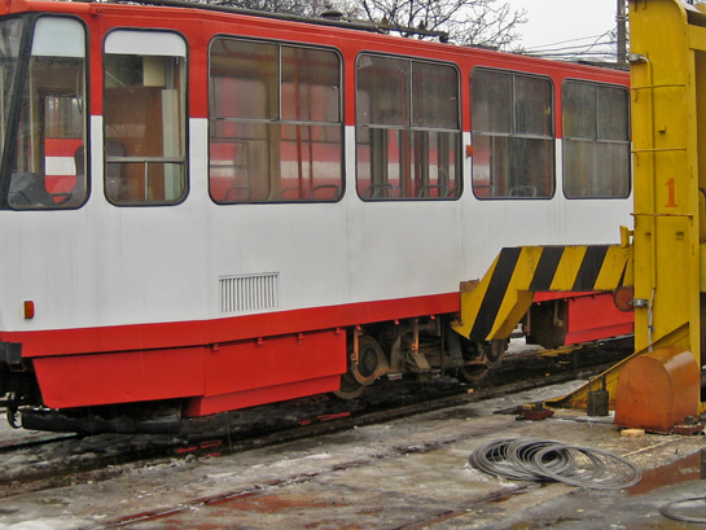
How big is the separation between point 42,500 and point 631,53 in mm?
5647

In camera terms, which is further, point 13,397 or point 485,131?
point 485,131

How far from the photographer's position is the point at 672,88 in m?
9.03

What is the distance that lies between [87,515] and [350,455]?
2.18 metres

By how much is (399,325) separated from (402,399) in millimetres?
1098

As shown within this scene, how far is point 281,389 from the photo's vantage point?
8.97 metres

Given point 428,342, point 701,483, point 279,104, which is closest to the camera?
point 701,483

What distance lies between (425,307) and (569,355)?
433 centimetres

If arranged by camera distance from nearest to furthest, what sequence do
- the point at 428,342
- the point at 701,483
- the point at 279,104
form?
1. the point at 701,483
2. the point at 279,104
3. the point at 428,342

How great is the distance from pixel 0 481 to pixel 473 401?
4.61m

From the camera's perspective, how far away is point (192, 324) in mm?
8185

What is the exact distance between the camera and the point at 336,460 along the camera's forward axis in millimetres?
8243

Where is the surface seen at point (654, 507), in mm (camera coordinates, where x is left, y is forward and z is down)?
(-1760, 6694, 1410)

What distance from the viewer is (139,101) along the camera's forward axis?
7.98 metres

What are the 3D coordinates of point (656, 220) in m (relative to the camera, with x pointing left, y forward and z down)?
(-2.46, 9.24, -0.36)

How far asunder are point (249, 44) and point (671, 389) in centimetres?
408

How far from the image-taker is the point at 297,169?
8.90 meters

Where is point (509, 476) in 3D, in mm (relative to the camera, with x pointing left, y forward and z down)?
(-1017, 7460, 1366)

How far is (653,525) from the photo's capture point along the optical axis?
6315mm

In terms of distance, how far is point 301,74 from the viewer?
8.89m

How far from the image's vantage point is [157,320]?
8050 millimetres

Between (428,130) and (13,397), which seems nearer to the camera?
(13,397)

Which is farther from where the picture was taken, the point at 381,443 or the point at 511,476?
the point at 381,443
